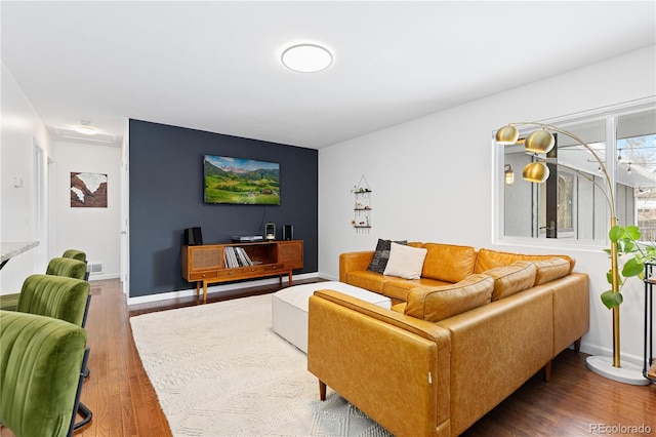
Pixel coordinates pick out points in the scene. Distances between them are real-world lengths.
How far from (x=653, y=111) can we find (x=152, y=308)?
17.5 feet

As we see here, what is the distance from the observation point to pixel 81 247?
5762 mm

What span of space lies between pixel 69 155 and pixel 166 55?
4487 mm

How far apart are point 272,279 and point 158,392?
3377mm

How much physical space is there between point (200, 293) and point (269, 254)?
1182 millimetres

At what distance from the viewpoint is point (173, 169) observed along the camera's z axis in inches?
180

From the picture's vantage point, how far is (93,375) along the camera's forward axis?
2359 mm

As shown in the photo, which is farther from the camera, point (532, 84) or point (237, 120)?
point (237, 120)

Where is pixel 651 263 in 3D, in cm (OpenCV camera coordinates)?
(216, 30, 216)

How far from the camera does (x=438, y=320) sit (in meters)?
1.46

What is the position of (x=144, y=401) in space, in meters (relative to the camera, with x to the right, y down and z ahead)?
(-1.16, 1.15, 2.04)

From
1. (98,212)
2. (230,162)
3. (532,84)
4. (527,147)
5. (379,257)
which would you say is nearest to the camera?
(527,147)

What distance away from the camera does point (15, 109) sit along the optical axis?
120 inches

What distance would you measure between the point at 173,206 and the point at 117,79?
6.42 feet

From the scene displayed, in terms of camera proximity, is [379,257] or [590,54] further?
[379,257]

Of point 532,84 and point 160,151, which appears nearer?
point 532,84

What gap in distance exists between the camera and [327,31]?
2.22m

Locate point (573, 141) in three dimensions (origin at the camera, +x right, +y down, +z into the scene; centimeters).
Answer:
(229, -72, 303)

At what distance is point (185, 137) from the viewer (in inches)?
183

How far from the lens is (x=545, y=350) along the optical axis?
206 centimetres

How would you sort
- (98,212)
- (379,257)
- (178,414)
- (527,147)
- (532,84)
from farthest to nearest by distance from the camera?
(98,212), (379,257), (532,84), (527,147), (178,414)

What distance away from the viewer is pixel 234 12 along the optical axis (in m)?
2.03

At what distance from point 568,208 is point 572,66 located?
1.27 metres
